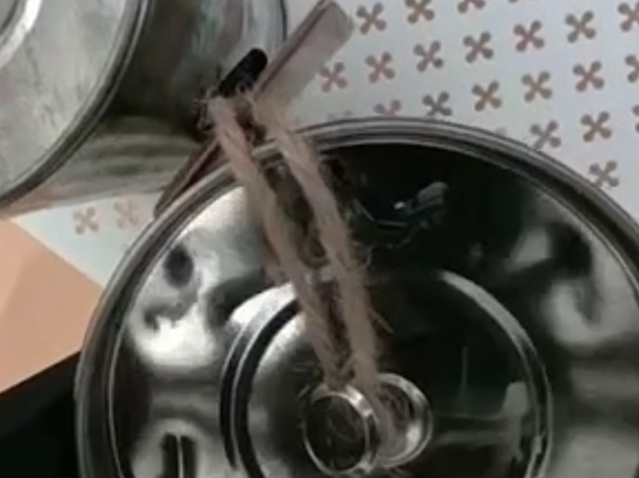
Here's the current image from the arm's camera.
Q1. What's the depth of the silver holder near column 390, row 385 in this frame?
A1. 0.078 m

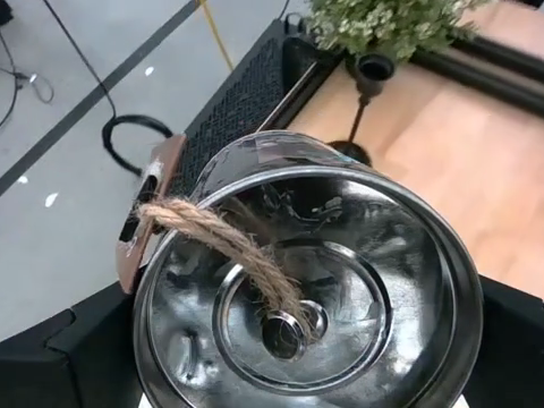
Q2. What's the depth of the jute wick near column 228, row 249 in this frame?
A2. 0.074 m

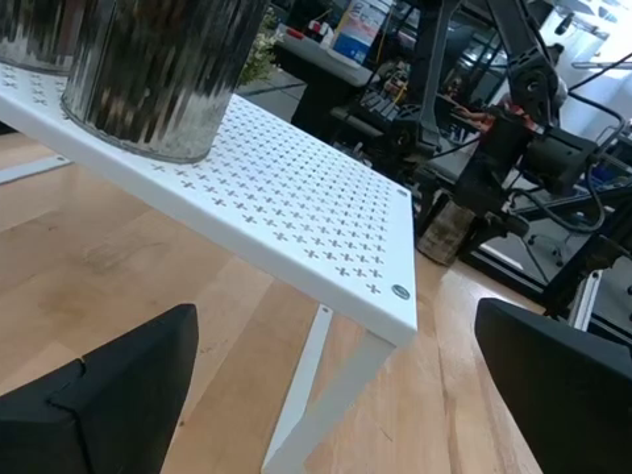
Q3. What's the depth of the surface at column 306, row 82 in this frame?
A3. 1.082 m

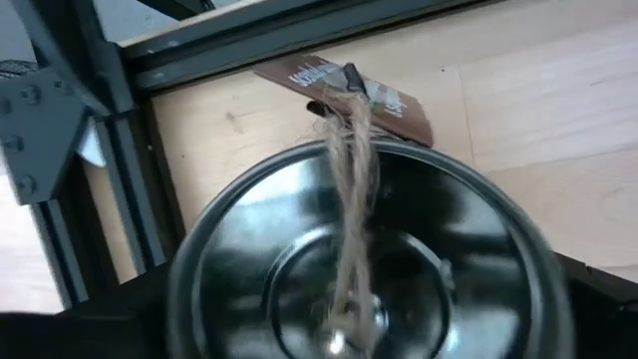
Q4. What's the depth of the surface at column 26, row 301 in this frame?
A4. 0.216 m

